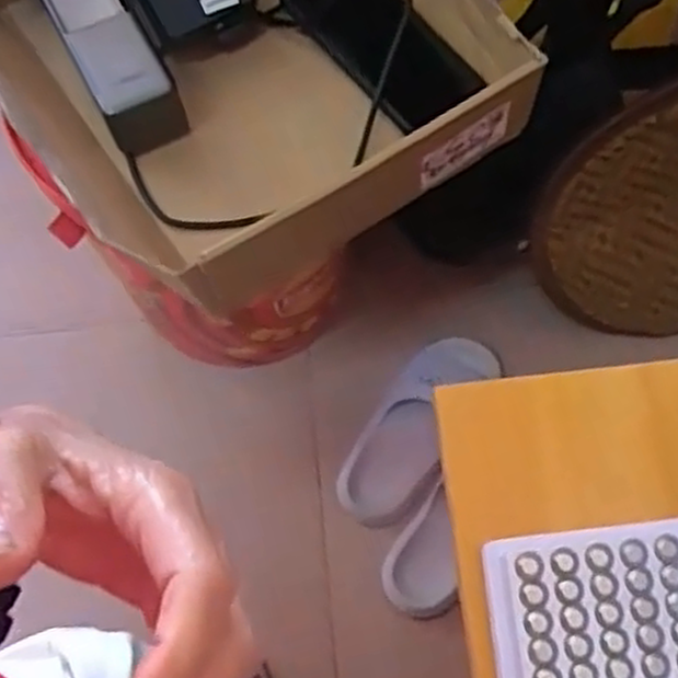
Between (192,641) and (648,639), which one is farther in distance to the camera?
(648,639)

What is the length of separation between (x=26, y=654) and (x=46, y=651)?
1.1 centimetres

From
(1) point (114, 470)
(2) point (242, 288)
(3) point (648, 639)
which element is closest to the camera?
(1) point (114, 470)

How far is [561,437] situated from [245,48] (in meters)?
0.401

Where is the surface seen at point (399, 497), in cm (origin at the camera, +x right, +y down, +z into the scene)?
(6.3, 16.2, 87.1)

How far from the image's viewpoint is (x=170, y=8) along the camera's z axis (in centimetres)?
60.2

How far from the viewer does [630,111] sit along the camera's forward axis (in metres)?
0.680

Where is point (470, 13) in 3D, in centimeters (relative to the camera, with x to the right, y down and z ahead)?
(9.7, -23.6, 61.6)

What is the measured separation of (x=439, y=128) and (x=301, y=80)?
16.9cm

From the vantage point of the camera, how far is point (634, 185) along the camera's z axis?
0.767m

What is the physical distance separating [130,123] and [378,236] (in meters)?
0.294

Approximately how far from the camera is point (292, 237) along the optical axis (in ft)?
1.765

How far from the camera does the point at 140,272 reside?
72.8cm

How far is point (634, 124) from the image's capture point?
68.7cm

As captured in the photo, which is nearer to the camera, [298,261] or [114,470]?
[114,470]

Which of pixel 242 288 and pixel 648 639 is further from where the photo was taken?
pixel 242 288

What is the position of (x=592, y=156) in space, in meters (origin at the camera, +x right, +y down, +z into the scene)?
(0.217, -0.156, 0.714)

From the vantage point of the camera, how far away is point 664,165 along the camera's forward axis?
0.753m

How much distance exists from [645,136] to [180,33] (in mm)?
384

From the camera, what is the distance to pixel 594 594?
35.7 centimetres

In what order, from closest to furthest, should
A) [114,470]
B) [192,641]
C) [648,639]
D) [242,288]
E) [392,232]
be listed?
[192,641]
[114,470]
[648,639]
[242,288]
[392,232]

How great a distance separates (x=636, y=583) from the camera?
0.357m

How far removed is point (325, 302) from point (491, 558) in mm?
520
